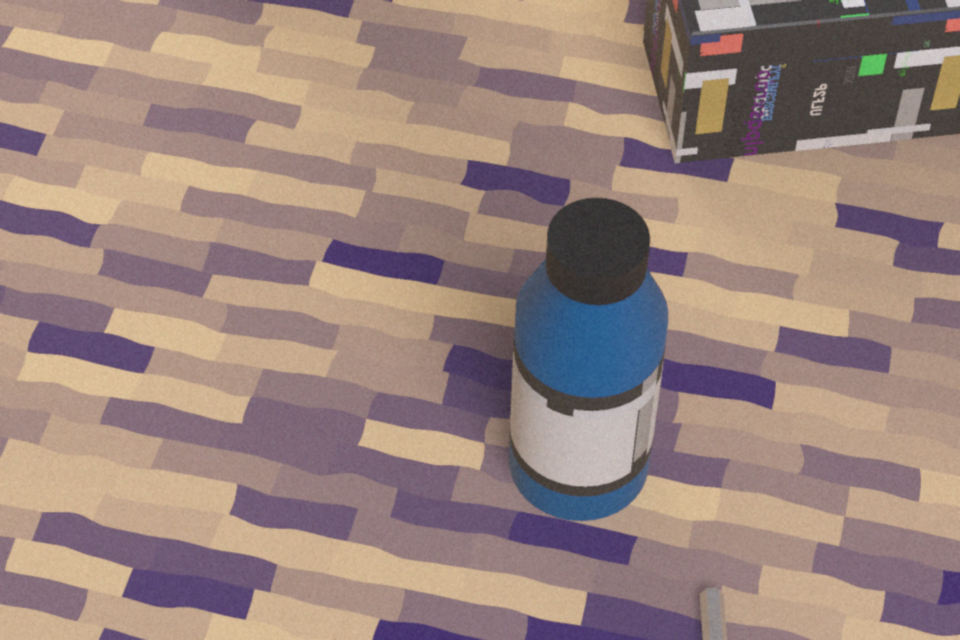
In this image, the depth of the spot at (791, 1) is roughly 76.3 centimeters.
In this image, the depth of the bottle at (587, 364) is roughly 64.7 centimeters.
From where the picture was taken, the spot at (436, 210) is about 79.2 centimeters away.
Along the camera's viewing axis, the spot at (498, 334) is 75.9 centimeters out.
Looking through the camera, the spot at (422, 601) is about 69.5 centimeters away.
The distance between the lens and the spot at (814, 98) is 78.9 centimeters.
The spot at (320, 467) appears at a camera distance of 72.5 centimeters.
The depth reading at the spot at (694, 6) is 76.0 centimeters.
